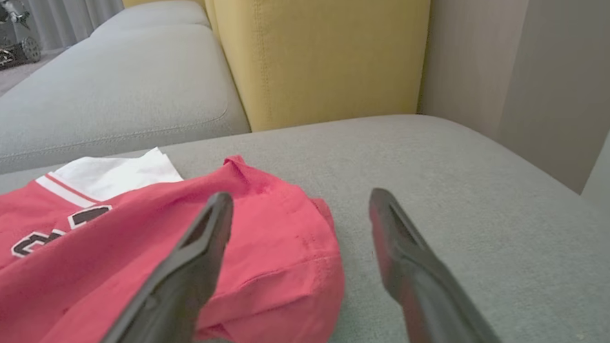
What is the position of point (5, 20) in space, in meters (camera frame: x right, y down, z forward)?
(-2.425, -1.229, 2.613)

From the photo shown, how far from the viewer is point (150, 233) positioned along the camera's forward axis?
0.24 meters

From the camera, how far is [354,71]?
557 millimetres

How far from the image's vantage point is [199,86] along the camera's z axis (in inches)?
28.00

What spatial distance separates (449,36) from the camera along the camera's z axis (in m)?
0.55

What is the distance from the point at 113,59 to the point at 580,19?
3.246ft

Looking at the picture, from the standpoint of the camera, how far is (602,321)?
0.20 meters

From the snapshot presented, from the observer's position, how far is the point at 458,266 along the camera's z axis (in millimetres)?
242

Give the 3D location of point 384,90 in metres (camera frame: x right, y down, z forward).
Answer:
(0.138, -0.140, 0.592)

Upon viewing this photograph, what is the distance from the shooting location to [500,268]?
0.24 metres

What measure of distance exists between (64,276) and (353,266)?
0.19 meters

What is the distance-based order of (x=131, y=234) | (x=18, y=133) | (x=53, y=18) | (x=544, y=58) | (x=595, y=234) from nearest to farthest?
(x=131, y=234) < (x=595, y=234) < (x=544, y=58) < (x=18, y=133) < (x=53, y=18)

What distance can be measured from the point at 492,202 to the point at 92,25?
12.800 ft

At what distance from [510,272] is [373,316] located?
4.19 inches

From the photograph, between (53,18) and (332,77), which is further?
(53,18)

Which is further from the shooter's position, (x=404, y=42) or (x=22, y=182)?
(x=404, y=42)

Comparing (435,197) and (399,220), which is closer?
(399,220)

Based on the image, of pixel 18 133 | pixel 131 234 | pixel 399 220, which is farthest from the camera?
pixel 18 133

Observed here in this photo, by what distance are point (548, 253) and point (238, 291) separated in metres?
0.23

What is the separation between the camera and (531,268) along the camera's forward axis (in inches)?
9.45

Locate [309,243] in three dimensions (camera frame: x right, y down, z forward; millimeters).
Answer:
(3, 41, 192)

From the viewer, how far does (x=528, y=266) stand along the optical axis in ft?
0.80

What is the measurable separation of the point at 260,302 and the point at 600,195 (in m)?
0.72
